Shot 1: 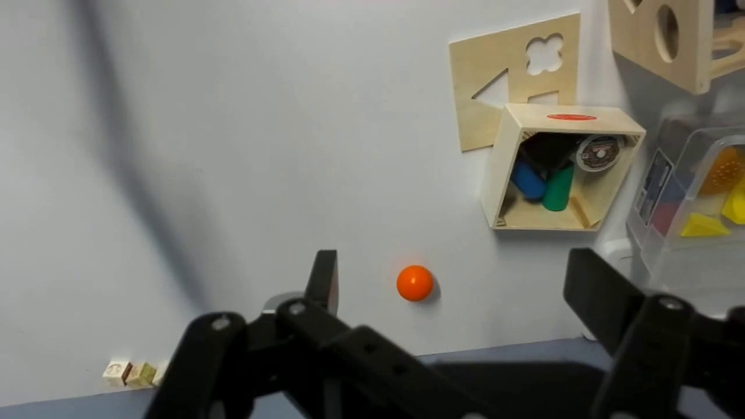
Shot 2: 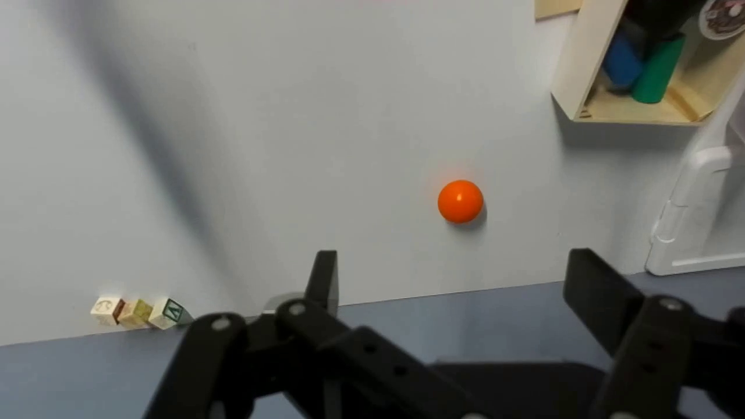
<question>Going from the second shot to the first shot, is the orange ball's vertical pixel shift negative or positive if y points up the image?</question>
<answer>Negative</answer>
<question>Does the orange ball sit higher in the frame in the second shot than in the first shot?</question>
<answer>Yes</answer>
